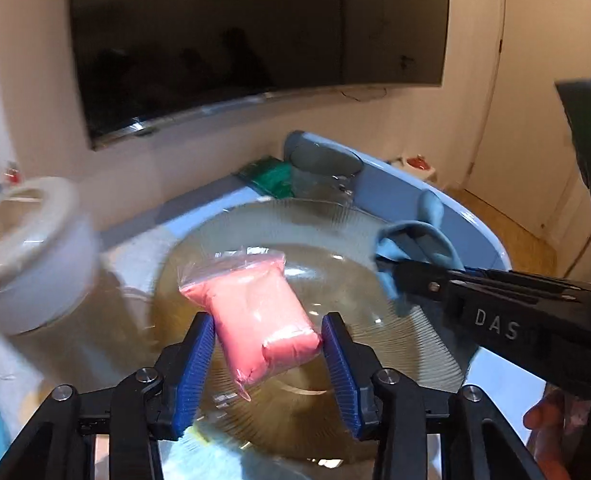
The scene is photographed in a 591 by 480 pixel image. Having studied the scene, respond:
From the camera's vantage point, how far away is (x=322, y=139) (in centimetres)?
46.9

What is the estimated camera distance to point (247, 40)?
285mm

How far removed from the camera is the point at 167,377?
0.072 metres

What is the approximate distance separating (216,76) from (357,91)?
0.474 m

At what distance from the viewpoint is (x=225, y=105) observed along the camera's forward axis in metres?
0.313

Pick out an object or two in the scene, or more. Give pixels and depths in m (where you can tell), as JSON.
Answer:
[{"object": "green packet", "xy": [266, 176], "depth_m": 0.485}, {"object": "cloth", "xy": [417, 240]}, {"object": "clear bag", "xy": [257, 307]}, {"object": "large ribbed glass bowl", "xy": [426, 335]}, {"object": "white lidded container", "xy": [25, 254], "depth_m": 0.064}]

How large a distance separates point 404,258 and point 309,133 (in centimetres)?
37.1

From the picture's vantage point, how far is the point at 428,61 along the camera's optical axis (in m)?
0.647

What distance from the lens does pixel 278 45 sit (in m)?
0.319

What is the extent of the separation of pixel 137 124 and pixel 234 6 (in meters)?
0.174

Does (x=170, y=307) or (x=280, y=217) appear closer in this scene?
(x=170, y=307)

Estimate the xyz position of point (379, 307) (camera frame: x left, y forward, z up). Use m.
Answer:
(-0.088, 0.291, -0.069)

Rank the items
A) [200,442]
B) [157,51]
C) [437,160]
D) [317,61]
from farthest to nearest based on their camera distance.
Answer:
[437,160], [317,61], [157,51], [200,442]

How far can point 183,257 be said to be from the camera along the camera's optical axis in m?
0.255

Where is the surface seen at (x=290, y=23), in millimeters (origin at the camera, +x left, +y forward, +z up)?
(-1, 311, 287)

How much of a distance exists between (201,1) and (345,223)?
0.998ft

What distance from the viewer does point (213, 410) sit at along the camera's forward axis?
165 millimetres
